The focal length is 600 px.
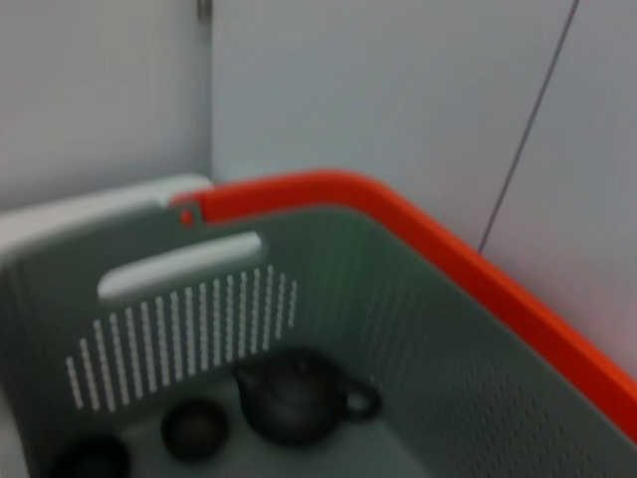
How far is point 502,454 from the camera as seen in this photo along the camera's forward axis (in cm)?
39.3

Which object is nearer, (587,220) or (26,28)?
(587,220)

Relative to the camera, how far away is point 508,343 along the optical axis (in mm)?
359

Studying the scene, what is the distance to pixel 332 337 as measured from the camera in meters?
0.497

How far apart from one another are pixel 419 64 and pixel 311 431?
11.07 inches

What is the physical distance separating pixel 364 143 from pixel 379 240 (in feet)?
0.448

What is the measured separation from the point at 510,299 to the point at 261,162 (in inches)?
15.45

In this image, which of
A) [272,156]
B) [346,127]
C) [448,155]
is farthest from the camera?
[272,156]

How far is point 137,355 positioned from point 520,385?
24.5 centimetres

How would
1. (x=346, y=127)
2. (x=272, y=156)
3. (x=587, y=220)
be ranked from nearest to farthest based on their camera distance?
(x=587, y=220) < (x=346, y=127) < (x=272, y=156)

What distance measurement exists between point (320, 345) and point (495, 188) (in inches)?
7.43

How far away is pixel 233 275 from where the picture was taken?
41.6cm

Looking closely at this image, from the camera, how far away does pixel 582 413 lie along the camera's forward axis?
33.2 centimetres

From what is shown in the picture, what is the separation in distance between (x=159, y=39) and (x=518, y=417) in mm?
488

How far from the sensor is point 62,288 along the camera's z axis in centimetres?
33.2

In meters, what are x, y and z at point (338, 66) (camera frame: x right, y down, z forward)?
(0.012, -0.154, 0.529)

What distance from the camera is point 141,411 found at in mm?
443

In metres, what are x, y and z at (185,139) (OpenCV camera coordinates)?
(-0.162, -0.120, 0.705)

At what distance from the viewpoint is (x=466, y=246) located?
14.75 inches

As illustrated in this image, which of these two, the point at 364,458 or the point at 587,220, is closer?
the point at 587,220

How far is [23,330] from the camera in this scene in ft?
1.083

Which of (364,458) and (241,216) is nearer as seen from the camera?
(241,216)

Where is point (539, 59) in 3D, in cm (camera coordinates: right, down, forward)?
(13.3, -11.3, 37.5)
